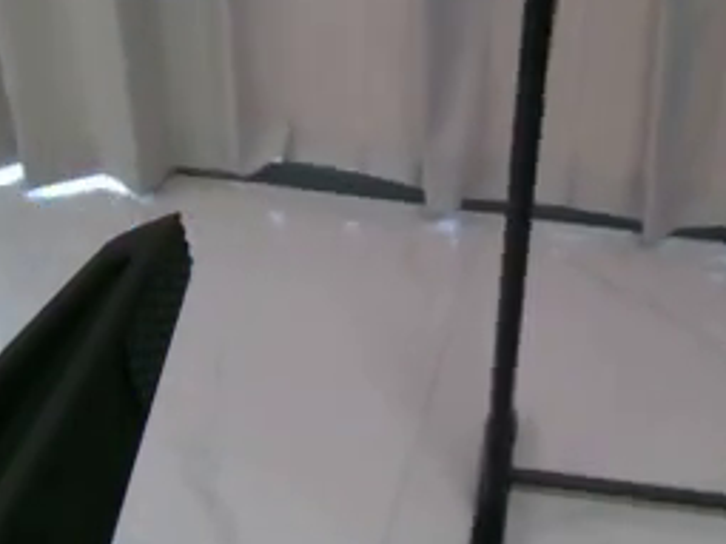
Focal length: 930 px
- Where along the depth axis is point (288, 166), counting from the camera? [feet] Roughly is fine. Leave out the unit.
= 6
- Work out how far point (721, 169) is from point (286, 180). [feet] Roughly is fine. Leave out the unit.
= 3
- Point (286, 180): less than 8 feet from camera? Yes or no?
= yes
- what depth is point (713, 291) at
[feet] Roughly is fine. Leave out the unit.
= 5
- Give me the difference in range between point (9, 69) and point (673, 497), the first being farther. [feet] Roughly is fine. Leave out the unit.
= 2
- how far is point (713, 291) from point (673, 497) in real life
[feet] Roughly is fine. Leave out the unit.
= 2
